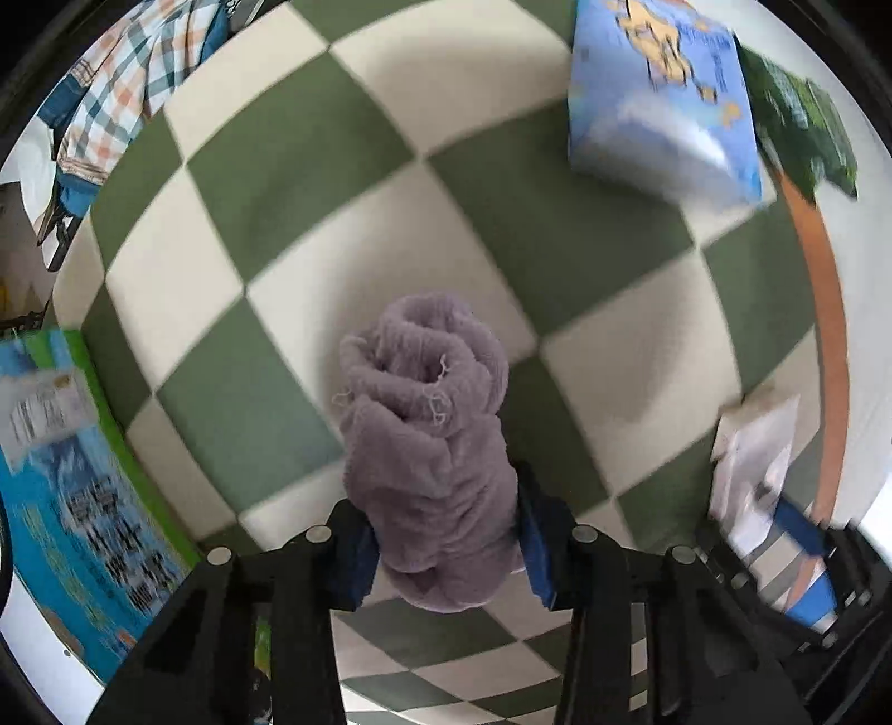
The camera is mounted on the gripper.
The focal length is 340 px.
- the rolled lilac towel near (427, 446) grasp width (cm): 5
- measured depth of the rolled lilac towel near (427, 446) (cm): 8
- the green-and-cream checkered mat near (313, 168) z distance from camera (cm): 9
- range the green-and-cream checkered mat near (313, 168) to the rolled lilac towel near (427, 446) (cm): 10
